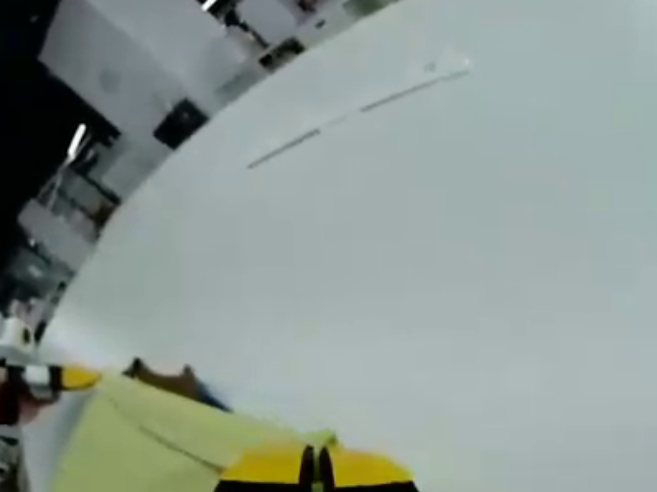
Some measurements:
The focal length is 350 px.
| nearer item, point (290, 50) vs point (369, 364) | point (369, 364) |
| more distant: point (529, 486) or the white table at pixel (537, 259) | the white table at pixel (537, 259) |
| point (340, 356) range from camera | 15.8 cm |
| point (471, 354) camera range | 11.9 cm |
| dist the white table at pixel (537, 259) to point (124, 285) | 60.2 cm |
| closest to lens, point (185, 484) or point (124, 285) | point (185, 484) |
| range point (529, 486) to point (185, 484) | 17.8 cm |
